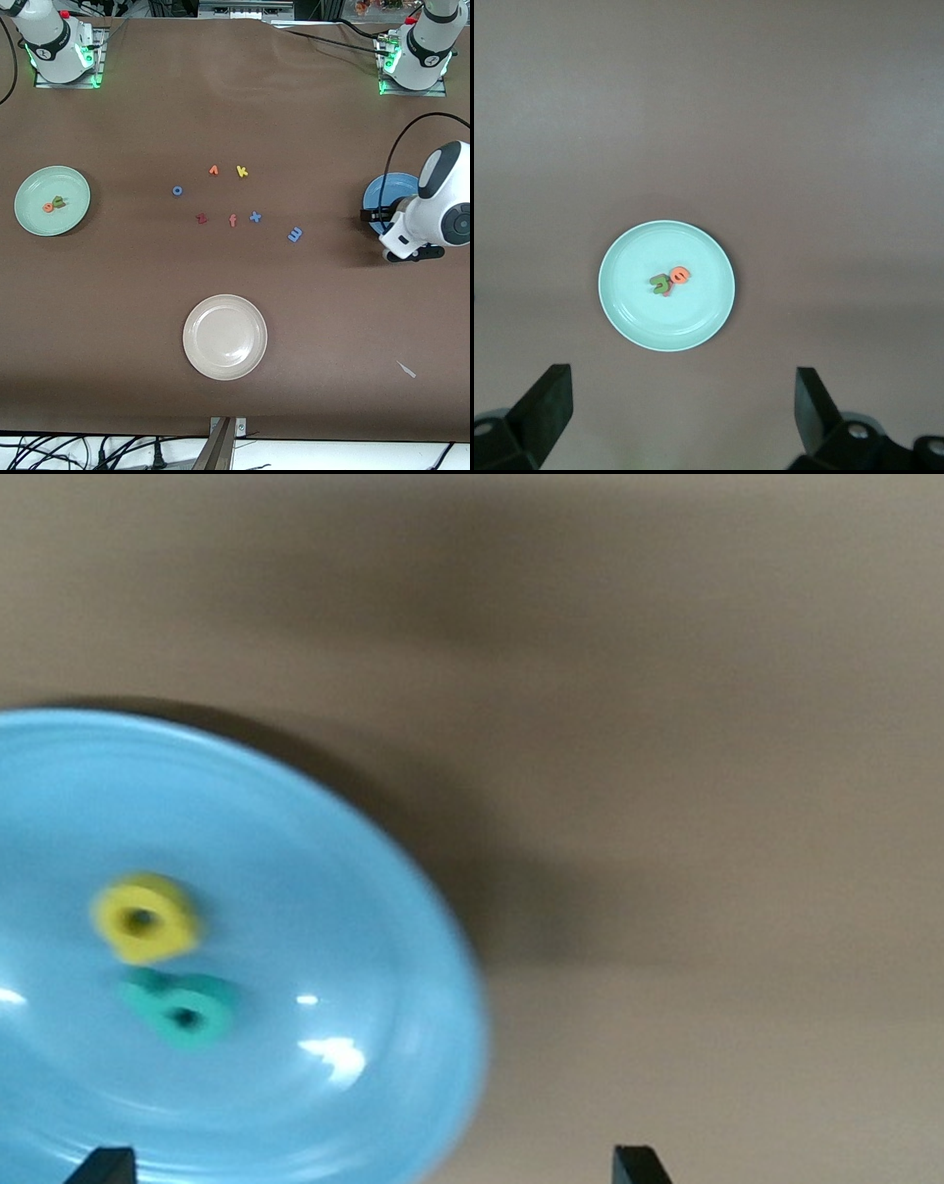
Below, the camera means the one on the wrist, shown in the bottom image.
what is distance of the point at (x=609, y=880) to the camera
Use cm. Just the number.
23.3
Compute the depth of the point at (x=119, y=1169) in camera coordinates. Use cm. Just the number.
13.6
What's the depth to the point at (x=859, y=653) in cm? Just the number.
20.4
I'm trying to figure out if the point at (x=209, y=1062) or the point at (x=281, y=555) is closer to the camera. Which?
point at (x=281, y=555)
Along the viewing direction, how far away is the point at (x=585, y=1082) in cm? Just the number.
27.3
